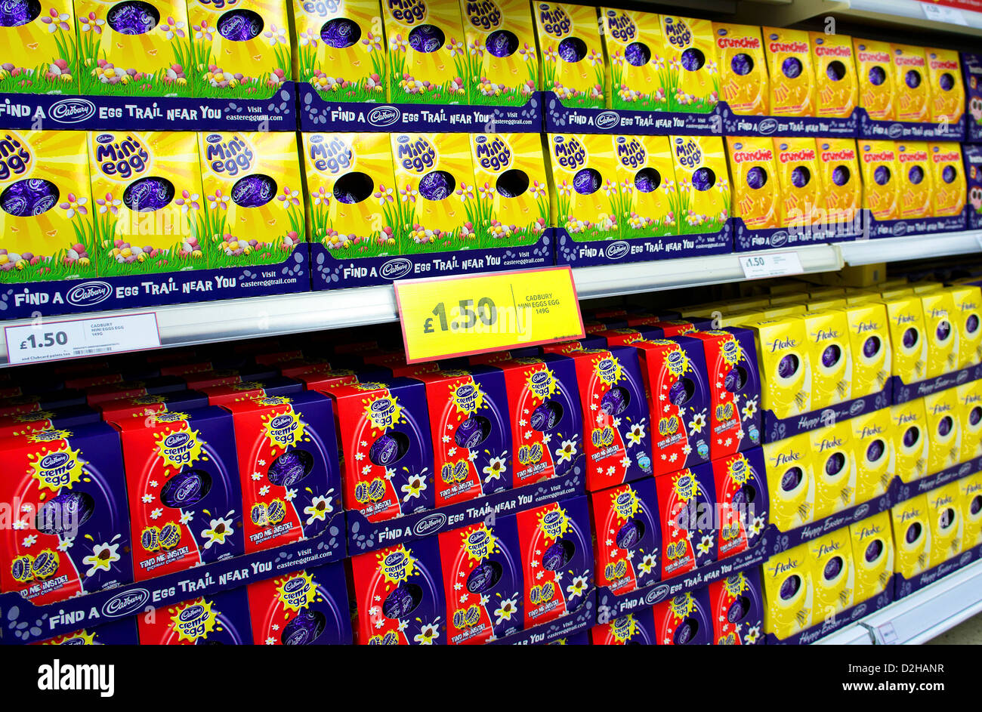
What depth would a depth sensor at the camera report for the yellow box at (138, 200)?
81.8 centimeters

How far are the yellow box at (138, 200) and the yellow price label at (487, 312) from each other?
36.3 centimeters

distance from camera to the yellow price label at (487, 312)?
95.2 centimeters

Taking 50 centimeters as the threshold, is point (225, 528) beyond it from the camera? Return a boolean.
True

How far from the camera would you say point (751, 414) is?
117.2 centimeters

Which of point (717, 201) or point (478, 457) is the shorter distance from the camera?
Point (478, 457)

